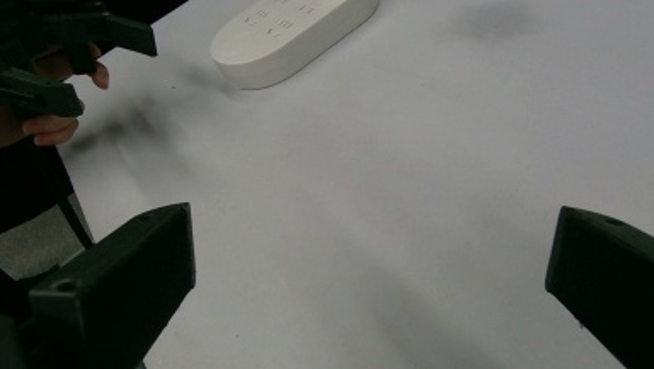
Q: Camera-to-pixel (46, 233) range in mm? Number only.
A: 1249
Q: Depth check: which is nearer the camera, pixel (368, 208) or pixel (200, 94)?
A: pixel (368, 208)
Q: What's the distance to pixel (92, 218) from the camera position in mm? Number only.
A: 308
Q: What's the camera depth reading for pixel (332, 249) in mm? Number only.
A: 217
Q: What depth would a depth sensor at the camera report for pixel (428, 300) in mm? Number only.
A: 183
